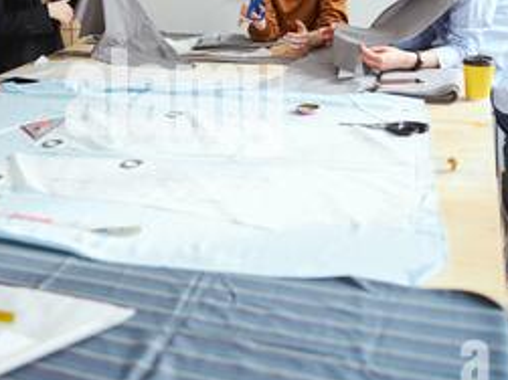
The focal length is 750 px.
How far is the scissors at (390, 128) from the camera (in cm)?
164.5
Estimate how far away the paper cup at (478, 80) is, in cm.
191.6
